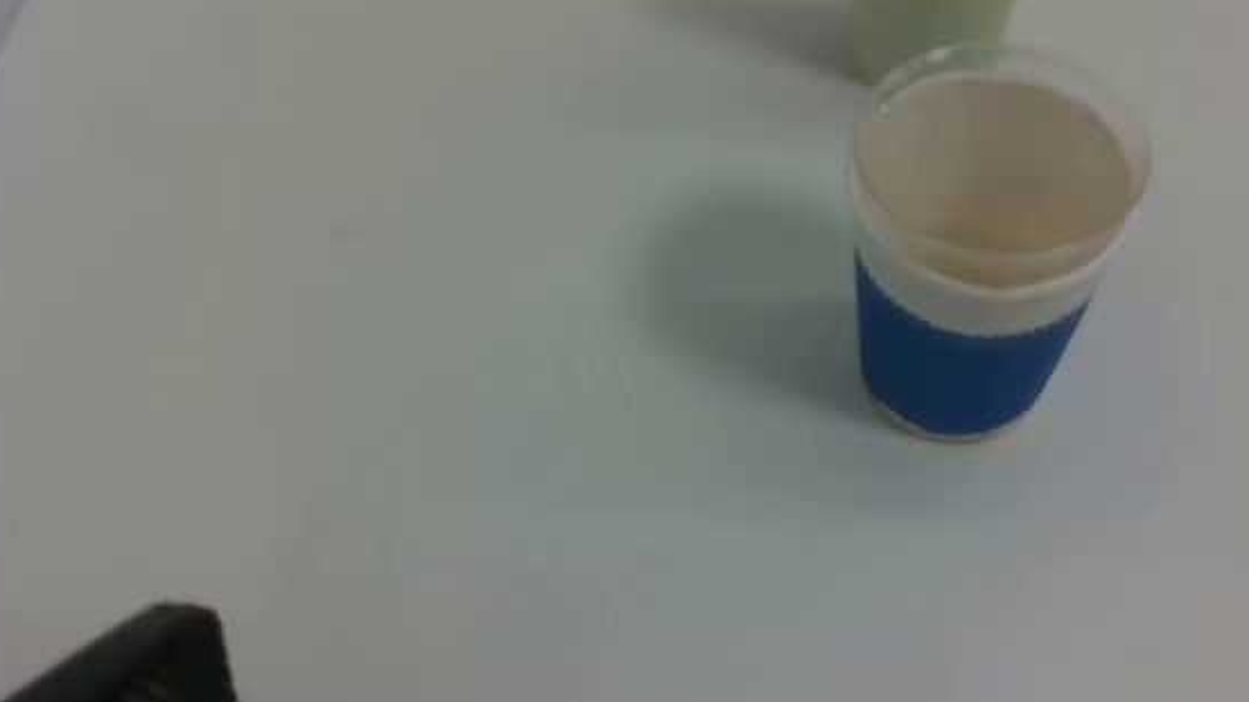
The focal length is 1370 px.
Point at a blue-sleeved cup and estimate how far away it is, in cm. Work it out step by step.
Location: (999, 161)
Opposite edges: (879, 407), (1053, 58)
Apparent size = √((1053 - 879)² + (407 - 58)²) = 390 px
True size ≈ 11.2 cm
Depth = focal length · true size / apparent size = 1370 · 11.2 / 390 = 39.3 cm
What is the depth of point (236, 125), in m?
0.494
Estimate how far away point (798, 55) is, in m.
0.513
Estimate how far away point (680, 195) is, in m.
0.473
